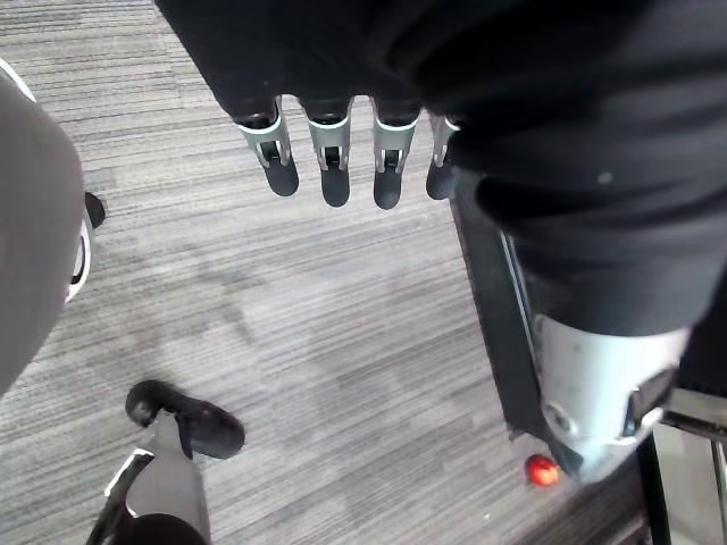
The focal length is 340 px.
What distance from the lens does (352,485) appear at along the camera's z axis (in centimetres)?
65.7

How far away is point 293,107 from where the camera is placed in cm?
63.0

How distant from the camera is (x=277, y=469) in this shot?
0.614 m

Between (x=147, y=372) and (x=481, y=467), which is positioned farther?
(x=481, y=467)

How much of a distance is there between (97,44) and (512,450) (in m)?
1.081

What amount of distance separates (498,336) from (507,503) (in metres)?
0.381

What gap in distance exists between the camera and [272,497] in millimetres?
609

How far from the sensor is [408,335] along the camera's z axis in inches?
27.77

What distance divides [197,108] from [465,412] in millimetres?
771

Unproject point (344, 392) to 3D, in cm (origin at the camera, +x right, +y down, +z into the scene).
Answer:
(-5.5, 21.1, 65.8)

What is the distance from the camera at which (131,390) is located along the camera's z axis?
53.7cm

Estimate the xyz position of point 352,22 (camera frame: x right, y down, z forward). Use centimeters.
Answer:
(-0.4, -5.3, 7.0)

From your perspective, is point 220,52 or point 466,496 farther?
point 466,496

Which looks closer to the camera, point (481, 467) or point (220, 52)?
point (220, 52)

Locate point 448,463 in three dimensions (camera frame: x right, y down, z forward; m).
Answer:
(0.157, 0.382, 0.724)

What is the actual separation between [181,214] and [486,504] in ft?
2.762

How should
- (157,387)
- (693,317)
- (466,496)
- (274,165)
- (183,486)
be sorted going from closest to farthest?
(693,317) → (274,165) → (183,486) → (157,387) → (466,496)

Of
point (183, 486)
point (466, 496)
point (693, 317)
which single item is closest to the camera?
point (693, 317)

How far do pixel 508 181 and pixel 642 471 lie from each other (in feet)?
3.959

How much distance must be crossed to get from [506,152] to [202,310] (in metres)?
0.606

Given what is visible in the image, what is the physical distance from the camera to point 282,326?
622mm

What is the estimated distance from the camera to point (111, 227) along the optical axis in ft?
1.756

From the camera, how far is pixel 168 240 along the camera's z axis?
1.843 feet
